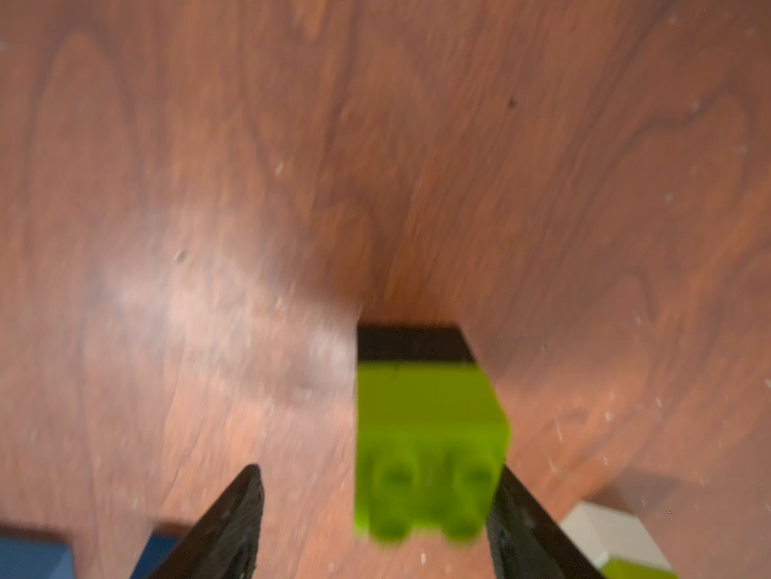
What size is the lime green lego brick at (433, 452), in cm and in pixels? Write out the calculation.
True span: about 3.0 cm
Edge pixels: (357, 451), (505, 454)
Span in pixels = sqrt((505 - 357)^2 + (454 - 451)^2) = 148 px
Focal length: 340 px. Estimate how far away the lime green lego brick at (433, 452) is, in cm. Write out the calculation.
Depth = focal length * true span / span in pixels = 340 * 3.0 / 148 = 6.9 cm
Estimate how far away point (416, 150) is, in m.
0.081
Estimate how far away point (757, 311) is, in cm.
10.5
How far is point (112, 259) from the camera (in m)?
0.088
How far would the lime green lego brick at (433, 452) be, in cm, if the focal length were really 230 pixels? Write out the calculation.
Depth = focal length * true span / span in pixels = 230 * 3.0 / 148 = 4.7 cm
